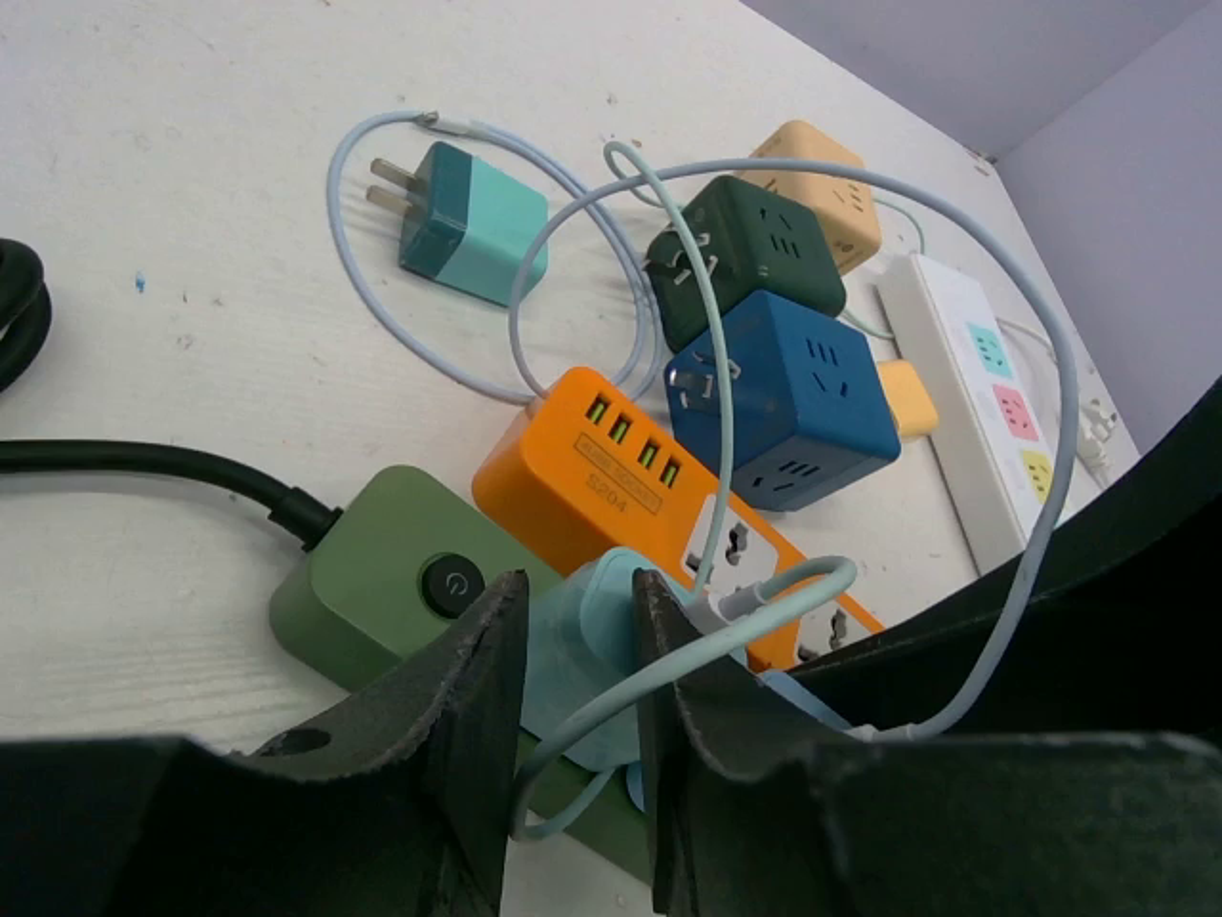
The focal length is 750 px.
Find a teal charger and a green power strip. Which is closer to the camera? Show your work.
Teal charger: pixel (472, 220), depth ≈ 23.8 cm
Green power strip: pixel (409, 554), depth ≈ 17.4 cm
Depths: 17.4 < 23.8
Closer to the camera: green power strip
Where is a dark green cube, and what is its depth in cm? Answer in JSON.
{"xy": [766, 239], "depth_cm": 28.5}
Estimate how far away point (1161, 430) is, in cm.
67.9
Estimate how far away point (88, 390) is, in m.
0.17
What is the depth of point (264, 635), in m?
0.17
